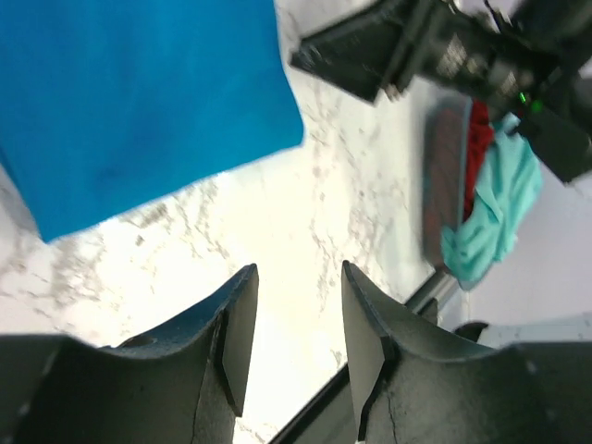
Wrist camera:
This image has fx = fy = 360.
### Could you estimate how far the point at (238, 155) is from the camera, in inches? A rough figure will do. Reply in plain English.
From where the picture was taken, the point at (238, 155) is about 12 in away.

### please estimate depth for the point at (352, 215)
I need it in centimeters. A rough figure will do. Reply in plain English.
The camera is separated from the point at (352, 215) by 48 cm.

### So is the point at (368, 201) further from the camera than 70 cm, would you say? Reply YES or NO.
NO

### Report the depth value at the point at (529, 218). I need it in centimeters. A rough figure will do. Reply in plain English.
The point at (529, 218) sits 74 cm from the camera.

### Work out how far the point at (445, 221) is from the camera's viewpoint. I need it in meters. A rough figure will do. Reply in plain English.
The point at (445, 221) has a depth from the camera of 0.59 m.

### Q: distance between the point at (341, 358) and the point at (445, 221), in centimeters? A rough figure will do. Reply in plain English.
distance from the point at (341, 358) to the point at (445, 221) is roughly 27 cm

